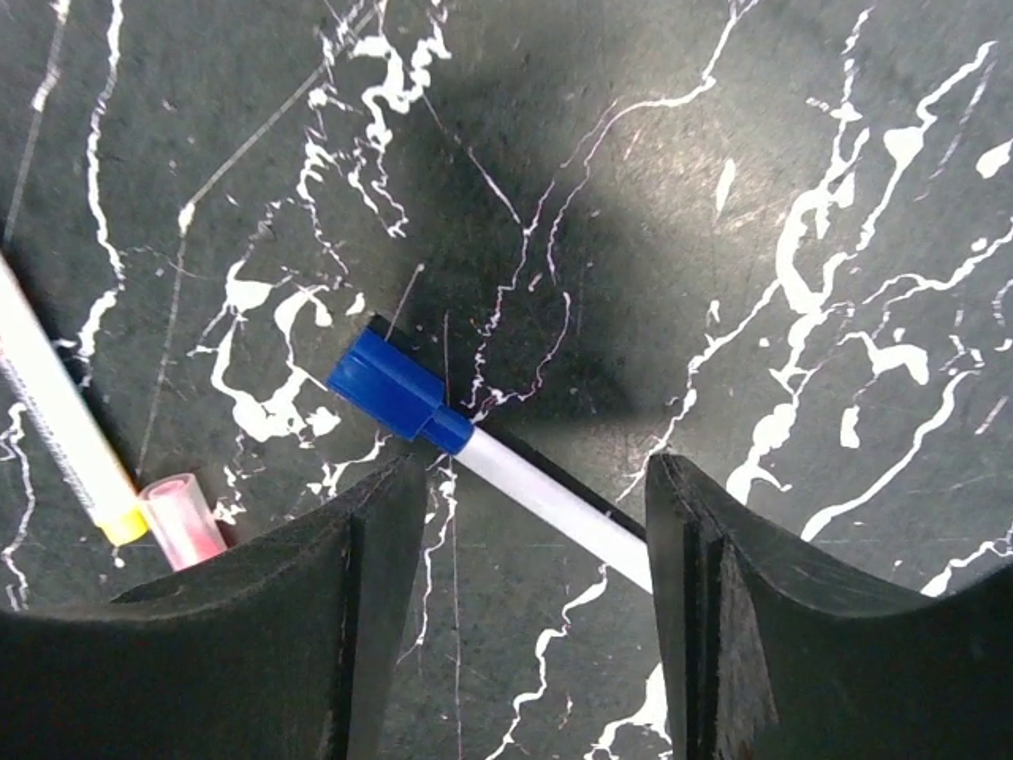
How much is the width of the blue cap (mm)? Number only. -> 15
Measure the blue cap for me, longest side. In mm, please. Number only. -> 33
